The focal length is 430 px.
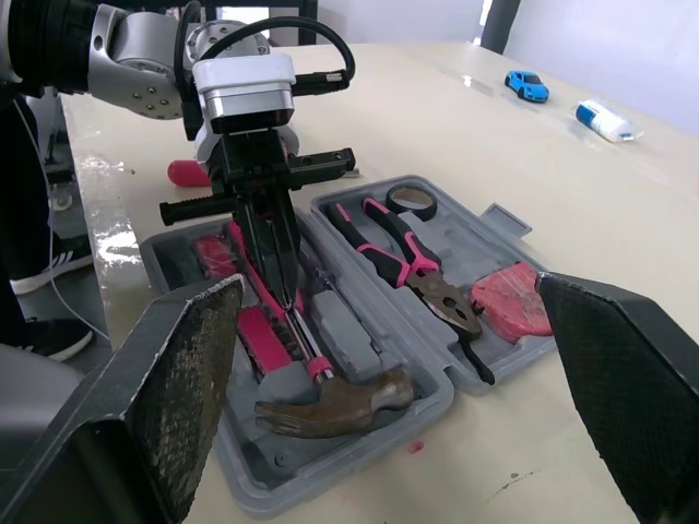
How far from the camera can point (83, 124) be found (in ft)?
1.491

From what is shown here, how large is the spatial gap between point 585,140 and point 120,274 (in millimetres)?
570

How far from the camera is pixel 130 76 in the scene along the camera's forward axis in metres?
0.275

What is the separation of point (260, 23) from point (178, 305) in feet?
0.749

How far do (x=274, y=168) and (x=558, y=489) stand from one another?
219mm

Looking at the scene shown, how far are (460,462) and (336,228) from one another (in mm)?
182

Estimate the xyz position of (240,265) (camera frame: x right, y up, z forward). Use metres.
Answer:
(-0.070, -0.002, 0.276)

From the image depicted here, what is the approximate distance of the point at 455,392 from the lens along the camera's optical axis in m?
0.240

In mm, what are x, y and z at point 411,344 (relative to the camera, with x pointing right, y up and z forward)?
(36, -47, 244)

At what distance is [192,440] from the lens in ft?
0.233

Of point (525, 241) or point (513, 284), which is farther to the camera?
point (525, 241)

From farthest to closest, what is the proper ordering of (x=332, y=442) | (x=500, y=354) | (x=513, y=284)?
(x=513, y=284), (x=500, y=354), (x=332, y=442)

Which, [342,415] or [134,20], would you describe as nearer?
[342,415]

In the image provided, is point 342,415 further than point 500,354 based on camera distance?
No

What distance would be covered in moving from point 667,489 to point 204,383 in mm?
76

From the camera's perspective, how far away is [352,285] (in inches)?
11.08

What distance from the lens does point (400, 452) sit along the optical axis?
0.210m

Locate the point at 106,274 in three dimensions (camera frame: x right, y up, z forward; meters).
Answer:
(-0.162, -0.008, 0.284)

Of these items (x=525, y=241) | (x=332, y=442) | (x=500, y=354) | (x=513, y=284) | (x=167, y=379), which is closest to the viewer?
(x=167, y=379)

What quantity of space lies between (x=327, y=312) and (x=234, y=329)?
165mm

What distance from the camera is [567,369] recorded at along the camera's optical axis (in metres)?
0.091

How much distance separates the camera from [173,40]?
0.906 ft

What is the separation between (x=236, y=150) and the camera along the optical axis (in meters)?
0.241
